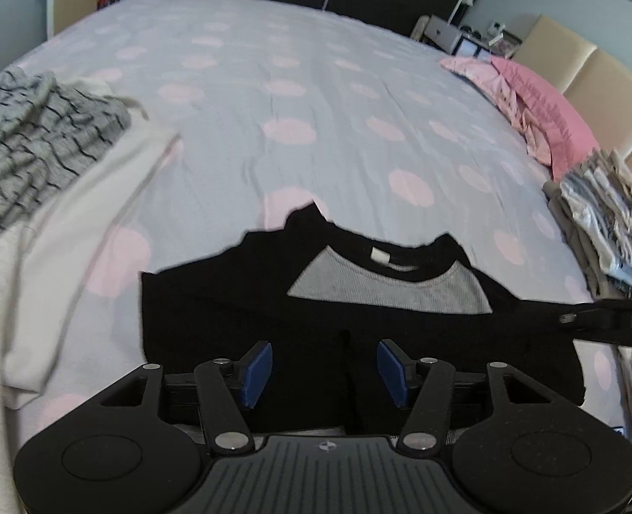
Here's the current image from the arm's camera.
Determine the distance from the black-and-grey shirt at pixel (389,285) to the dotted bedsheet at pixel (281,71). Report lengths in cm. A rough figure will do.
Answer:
46 centimeters.
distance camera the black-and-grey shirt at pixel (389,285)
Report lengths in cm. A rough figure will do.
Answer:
30 centimeters.
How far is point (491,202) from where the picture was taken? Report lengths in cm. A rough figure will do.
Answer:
48 centimeters.
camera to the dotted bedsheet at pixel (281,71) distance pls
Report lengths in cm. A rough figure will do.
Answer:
53 centimeters.
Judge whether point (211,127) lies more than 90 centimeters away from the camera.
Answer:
No.
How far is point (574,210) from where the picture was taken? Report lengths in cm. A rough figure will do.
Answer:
48 centimeters.
